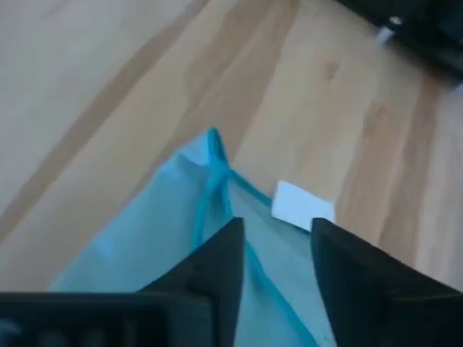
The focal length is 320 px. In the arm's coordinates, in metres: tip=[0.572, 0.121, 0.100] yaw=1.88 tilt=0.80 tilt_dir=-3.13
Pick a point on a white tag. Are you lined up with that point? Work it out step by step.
White tag: pixel (299, 206)
Going straight down, the gripper lands at: (217, 265)
Offset right in the image: about 0.059 m
Offset up in the image: about 0.044 m
Image right, in the arm's axes = (cos(yaw), sin(yaw)) = (cos(1.88), sin(1.88)) = (-0.304, 0.953)
Image up, in the arm's axes = (-sin(yaw), cos(yaw)) = (-0.953, -0.304)
Move = offset right * image right + offset up * image up = 0.059 * (-0.304, 0.953) + 0.044 * (-0.953, -0.304) = (-0.060, 0.043) m
New position = tip + move = (0.572, 0.121) + (-0.060, 0.043) = (0.512, 0.164) m
Distance to move = sqrt((-0.060)^2 + 0.043^2) = 0.074 m
Lined up (within 0.02 m)? 0.074 >= 0.02, so no
